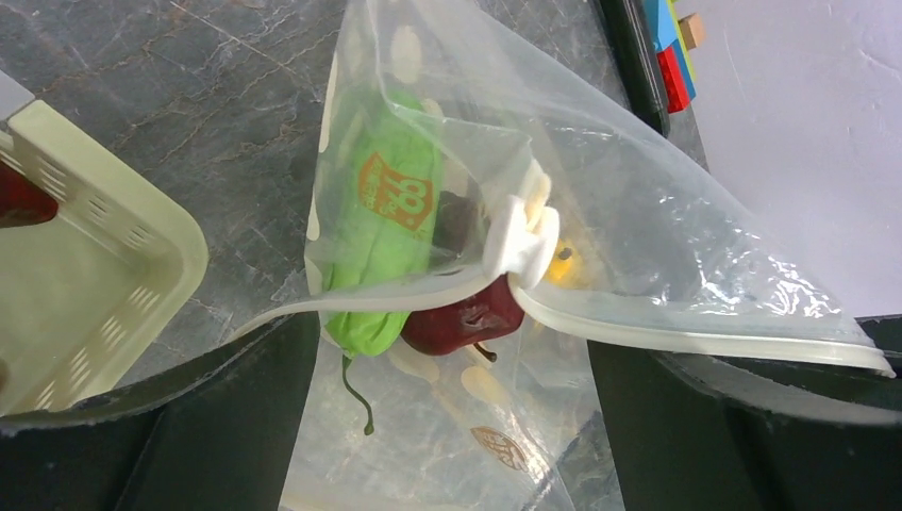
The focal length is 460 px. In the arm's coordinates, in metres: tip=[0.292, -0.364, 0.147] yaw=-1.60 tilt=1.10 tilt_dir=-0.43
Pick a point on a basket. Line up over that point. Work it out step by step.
Basket: at (104, 266)
Spot straight below the gripper: (452, 314)
Offset right in the image ~ -0.092 m
Offset up in the image ~ 0.019 m
Image right, in the arm's axes = (cos(yaw), sin(yaw)) = (cos(-1.60), sin(-1.60)) = (-0.029, -1.000)
Image up, in the arm's axes = (-sin(yaw), cos(yaw)) = (1.000, -0.029)
Move = offset right * image right + offset up * image up = -0.092 * (-0.029, -1.000) + 0.019 * (1.000, -0.029) = (0.022, 0.091) m
New position = tip + move = (0.292, -0.364) + (0.022, 0.091) = (0.314, -0.273) m
Length of the move = sqrt(0.022**2 + 0.091**2) = 0.094 m
Lined up to begin with (within 0.02 m)? 0.094 >= 0.02, so no
